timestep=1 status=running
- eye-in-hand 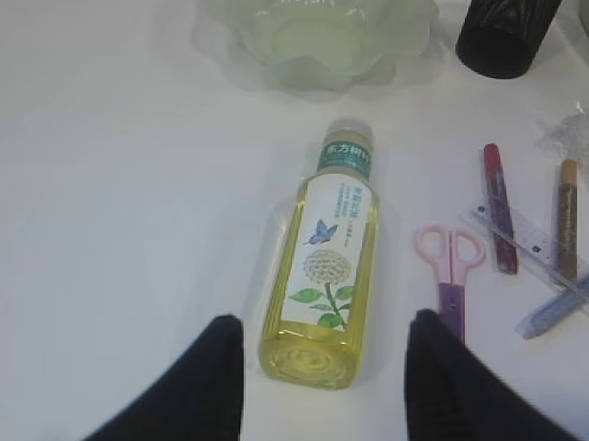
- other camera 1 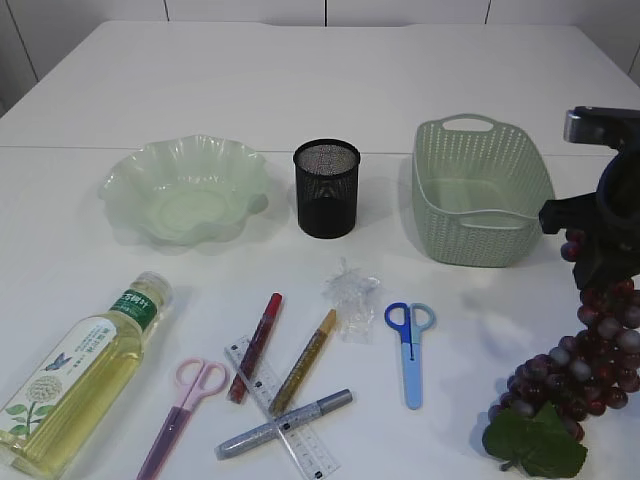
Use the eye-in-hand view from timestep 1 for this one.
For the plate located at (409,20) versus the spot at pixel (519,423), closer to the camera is the spot at pixel (519,423).
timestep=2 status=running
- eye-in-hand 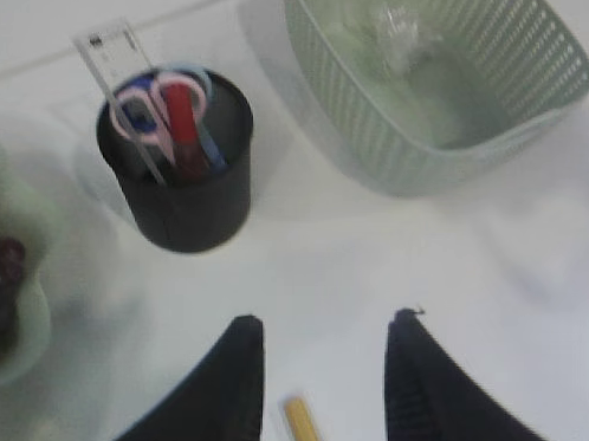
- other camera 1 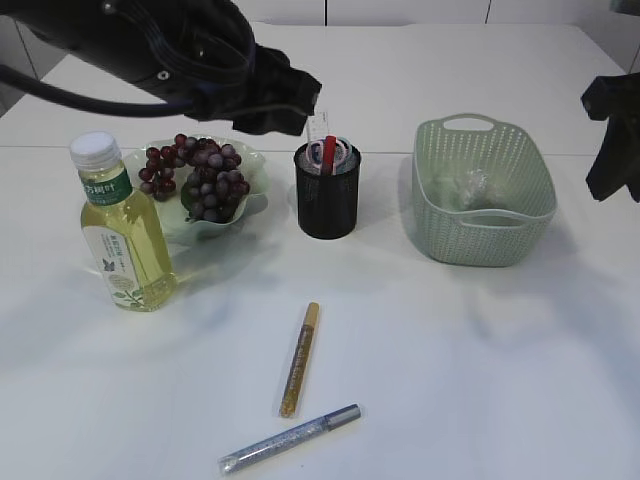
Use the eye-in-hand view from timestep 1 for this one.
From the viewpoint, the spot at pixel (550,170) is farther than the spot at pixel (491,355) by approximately 11.3 cm.
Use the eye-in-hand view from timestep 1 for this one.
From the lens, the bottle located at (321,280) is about 34.3 cm away.
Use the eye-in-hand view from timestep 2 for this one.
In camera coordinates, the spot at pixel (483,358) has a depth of 37.1 cm.
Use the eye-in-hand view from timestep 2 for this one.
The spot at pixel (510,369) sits 37.0 cm from the camera.
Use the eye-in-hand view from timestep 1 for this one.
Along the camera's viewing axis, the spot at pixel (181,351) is 37.6 cm out.
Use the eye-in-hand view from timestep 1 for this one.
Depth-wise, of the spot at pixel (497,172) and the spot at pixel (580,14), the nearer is the spot at pixel (497,172).
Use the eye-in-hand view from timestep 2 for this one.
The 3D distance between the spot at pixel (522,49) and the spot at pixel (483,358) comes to 22.2 cm.
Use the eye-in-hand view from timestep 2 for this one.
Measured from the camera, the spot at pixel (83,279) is 37.9 cm away.
